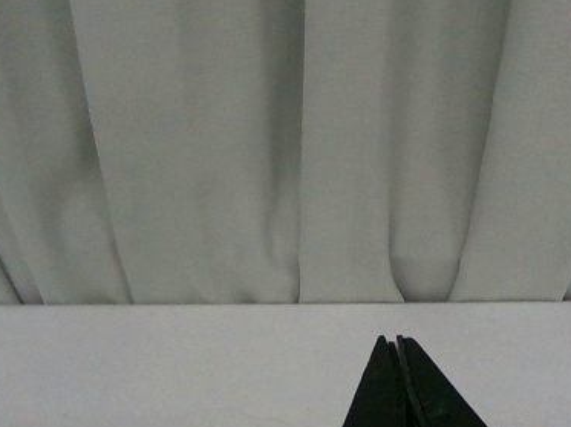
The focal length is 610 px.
- Report the point-to-point distance between the surface at column 268, row 40 and the surface at column 296, row 112.
Options: 11.3 cm | 5.6 cm
- 5.6 cm
- i need the depth for the surface at column 460, row 132
Options: 41.7 cm | 148.9 cm | 78.8 cm | 22.1 cm
- 41.7 cm
- What's nearer the camera in this picture, the surface at column 173, row 222 or the surface at column 268, row 40?
Options: the surface at column 173, row 222 | the surface at column 268, row 40
- the surface at column 268, row 40
- Answer this for the image: the surface at column 490, row 296 closer to the camera than the surface at column 332, row 91?
Options: No | Yes
- No
- Range to the surface at column 561, row 184?
Options: 41.9 cm | 14.3 cm | 20.5 cm | 29.3 cm
- 41.9 cm
- i need the depth for the surface at column 296, row 112
Options: 78.7 cm | 148.0 cm | 41.8 cm | 278.3 cm
- 41.8 cm
- If you measured straight from the surface at column 561, row 184 to the surface at column 332, row 91 with a ruler, what would you get?
Options: 9.4 cm | 17.8 cm
- 17.8 cm
